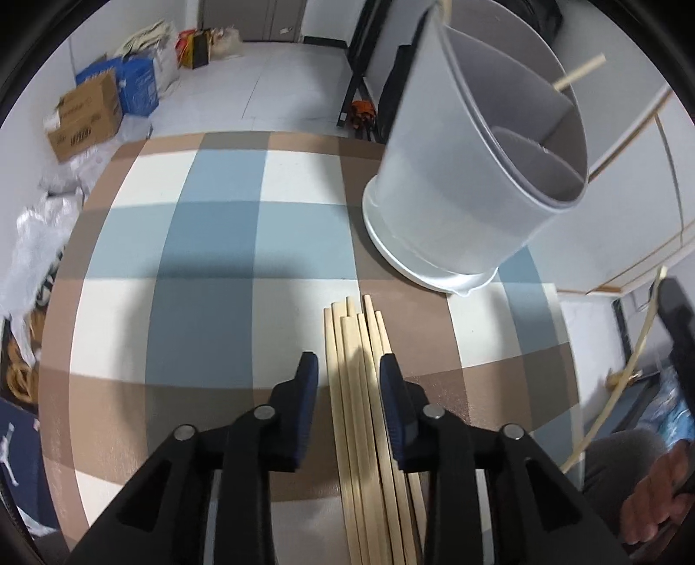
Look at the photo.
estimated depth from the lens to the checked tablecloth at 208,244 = 6 in
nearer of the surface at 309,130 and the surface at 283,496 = The surface at 283,496
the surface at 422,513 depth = 4 in
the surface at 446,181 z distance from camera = 4 in
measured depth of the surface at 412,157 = 4 in
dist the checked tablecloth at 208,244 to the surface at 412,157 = 5 in
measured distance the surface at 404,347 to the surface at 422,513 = 4 in
